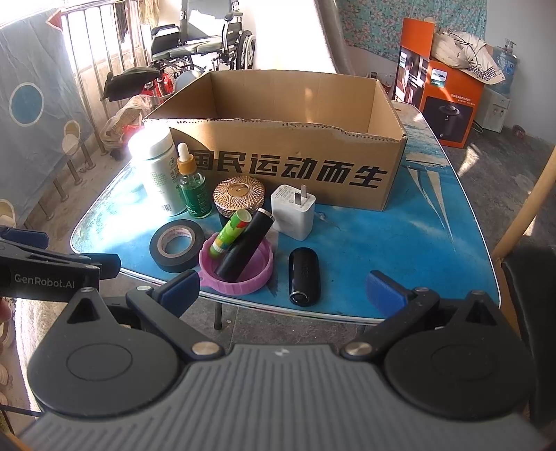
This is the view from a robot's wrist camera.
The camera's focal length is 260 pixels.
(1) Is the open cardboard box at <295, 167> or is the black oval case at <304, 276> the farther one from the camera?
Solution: open cardboard box
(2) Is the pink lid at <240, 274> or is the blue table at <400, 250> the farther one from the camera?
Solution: blue table
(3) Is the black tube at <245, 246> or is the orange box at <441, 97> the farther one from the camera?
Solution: orange box
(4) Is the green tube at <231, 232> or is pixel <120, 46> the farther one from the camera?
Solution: pixel <120, 46>
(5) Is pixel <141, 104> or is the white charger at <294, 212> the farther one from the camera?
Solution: pixel <141, 104>
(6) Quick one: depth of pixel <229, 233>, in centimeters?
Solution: 24.1
